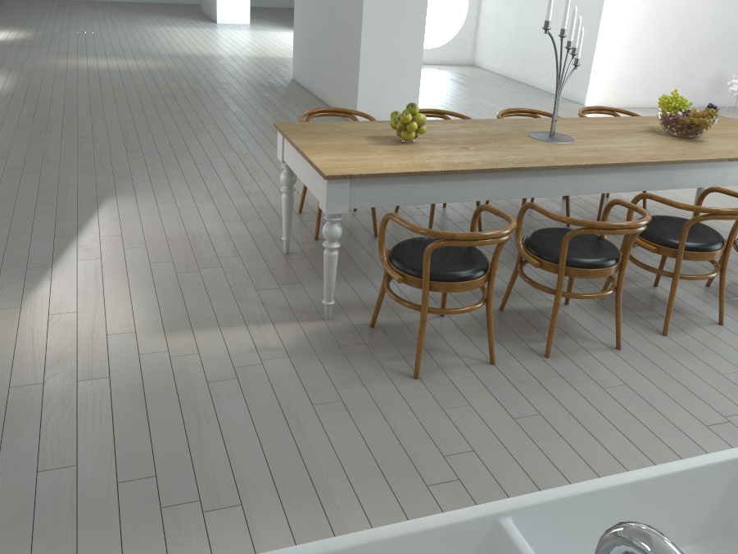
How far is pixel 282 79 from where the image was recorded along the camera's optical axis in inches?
383

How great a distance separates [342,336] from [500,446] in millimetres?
1022

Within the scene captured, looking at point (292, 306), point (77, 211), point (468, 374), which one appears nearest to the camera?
point (468, 374)

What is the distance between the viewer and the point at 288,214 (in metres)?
4.32

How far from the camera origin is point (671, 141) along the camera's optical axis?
4.41 metres

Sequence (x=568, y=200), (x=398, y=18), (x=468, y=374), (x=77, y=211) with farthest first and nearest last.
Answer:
(x=398, y=18) → (x=568, y=200) → (x=77, y=211) → (x=468, y=374)

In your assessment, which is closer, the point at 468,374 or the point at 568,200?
the point at 468,374

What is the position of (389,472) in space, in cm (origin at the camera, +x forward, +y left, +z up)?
(271, -8, -72)

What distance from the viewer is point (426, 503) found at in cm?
258

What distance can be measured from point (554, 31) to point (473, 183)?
7.30 metres

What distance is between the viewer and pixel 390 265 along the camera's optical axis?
10.9 feet

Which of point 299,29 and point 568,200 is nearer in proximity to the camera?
point 568,200

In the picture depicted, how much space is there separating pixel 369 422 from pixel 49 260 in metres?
2.28

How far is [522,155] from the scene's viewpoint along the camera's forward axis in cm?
387

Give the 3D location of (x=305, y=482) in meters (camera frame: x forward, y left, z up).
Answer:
(2.63, 0.23, -0.73)

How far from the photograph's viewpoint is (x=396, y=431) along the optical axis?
2936 millimetres

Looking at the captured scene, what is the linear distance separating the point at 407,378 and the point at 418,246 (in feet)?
2.02

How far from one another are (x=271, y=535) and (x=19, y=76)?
8179 millimetres

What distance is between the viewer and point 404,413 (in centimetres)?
305

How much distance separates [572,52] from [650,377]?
196cm

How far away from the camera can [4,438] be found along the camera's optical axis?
8.97 ft

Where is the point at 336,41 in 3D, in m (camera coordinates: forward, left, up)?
(8.00, 0.37, 2.63)

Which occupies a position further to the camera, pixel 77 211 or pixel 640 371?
pixel 77 211
